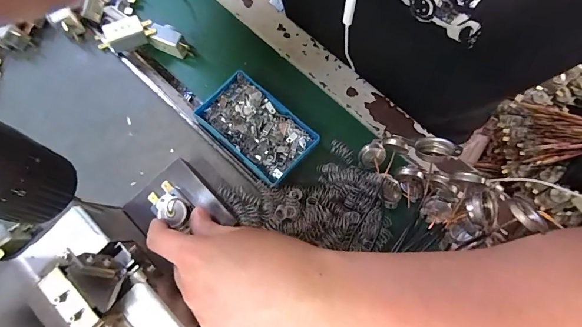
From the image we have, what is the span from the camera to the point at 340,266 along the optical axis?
201 millimetres

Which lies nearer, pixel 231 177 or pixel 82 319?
pixel 82 319

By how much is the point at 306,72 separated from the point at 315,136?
85 mm

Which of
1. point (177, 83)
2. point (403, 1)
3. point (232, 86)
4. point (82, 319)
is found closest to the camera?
point (82, 319)

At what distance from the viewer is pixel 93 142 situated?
0.333 metres

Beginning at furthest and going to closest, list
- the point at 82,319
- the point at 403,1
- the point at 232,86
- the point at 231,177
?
1. the point at 232,86
2. the point at 231,177
3. the point at 403,1
4. the point at 82,319

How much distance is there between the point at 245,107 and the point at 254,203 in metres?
0.107

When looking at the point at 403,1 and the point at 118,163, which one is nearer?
the point at 403,1

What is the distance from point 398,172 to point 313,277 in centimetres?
16.5

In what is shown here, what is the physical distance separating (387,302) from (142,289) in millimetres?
161

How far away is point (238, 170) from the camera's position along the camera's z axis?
33.2 centimetres

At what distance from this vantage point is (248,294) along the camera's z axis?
203 millimetres

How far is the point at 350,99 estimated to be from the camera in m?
0.370

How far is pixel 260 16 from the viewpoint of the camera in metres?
0.396

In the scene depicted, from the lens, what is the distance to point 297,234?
11.77 inches

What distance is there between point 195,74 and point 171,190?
156 millimetres

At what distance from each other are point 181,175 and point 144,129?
0.254ft

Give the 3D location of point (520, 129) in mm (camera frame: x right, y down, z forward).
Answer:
(408, -61, 604)

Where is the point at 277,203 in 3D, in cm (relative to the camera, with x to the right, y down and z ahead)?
(-1.2, 3.7, 31.2)

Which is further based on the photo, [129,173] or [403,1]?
[129,173]

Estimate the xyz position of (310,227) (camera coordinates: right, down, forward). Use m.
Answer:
(0.018, 0.058, 0.304)

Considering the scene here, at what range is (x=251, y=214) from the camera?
1.003 ft

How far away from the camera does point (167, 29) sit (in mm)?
372
